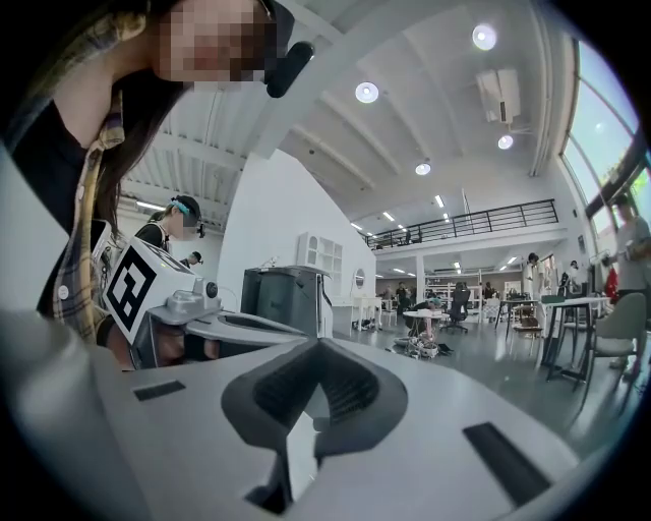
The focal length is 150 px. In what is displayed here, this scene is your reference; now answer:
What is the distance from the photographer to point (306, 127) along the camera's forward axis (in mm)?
3793

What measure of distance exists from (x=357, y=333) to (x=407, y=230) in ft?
16.366

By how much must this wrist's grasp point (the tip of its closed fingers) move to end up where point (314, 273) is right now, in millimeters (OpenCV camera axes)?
(-63, 39, 1221)

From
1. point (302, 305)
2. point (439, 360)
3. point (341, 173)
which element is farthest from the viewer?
point (341, 173)

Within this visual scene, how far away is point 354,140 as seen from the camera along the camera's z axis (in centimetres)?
422.7

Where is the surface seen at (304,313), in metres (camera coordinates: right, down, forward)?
(-0.151, 0.424, 1.225)

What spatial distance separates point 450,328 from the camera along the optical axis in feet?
9.662

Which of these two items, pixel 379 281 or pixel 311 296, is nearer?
pixel 311 296

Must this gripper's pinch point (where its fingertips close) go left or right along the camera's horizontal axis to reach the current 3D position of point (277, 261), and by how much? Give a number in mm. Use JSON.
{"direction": "left", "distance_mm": 429}

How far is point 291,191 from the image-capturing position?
8.385 ft

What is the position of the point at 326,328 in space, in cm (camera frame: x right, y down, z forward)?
(3.0, 62.4, 139.2)

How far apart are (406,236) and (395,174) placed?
2626mm

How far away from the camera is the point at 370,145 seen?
169.10 inches

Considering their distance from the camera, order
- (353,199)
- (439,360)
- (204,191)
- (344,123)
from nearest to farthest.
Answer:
(439,360) < (204,191) < (344,123) < (353,199)

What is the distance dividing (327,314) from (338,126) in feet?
17.145

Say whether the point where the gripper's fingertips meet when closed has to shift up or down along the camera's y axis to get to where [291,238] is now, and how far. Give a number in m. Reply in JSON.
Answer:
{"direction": "up", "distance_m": 0.461}

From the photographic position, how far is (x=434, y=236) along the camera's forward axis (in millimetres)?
4983

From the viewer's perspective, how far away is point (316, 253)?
2697 millimetres

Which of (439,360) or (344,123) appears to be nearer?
(439,360)

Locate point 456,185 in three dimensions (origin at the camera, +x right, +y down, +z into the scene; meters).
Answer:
(4.886, -2.827, 4.197)

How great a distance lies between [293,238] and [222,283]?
1537 millimetres

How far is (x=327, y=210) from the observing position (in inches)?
127.42

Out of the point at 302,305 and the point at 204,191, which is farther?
the point at 204,191

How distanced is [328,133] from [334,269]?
14.254ft

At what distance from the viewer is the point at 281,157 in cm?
241.5

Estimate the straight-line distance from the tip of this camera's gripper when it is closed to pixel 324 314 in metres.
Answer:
1.355

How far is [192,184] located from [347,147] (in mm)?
4741
